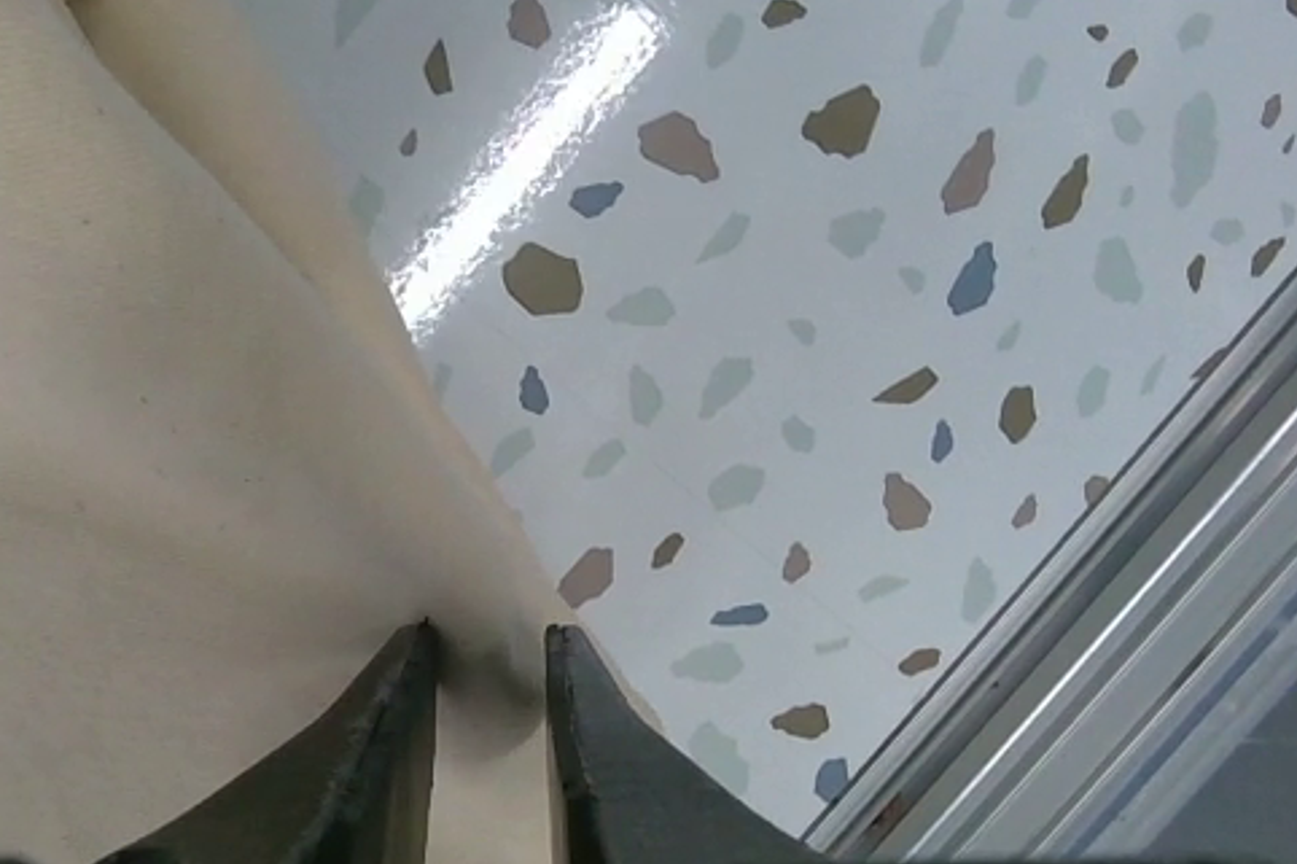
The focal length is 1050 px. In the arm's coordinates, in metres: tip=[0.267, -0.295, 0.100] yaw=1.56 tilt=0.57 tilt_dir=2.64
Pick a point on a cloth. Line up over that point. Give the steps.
Cloth: pixel (71, 466)
Spot straight below the gripper: (494, 636)
Gap right in the image ≈ -0.053 m
Gap up in the image ≈ 0.026 m
Image right, in the arm's axes = (cos(yaw), sin(yaw)) = (cos(1.56), sin(1.56)) = (0.011, 1.000)
Image up, in the arm's axes = (-sin(yaw), cos(yaw)) = (-1.000, 0.011)
Move = gap right × image right + gap up × image up = -0.053 × (0.011, 1.000) + 0.026 × (-1.000, 0.011) = (-0.027, -0.053) m
New position = tip + move = (0.267, -0.295) + (-0.027, -0.053) = (0.240, -0.348) m
Length of the move = √((-0.027)² + (-0.053)²) = 0.059 m
Lined up already (within 0.02 m)? 0.059 ≥ 0.02, so no
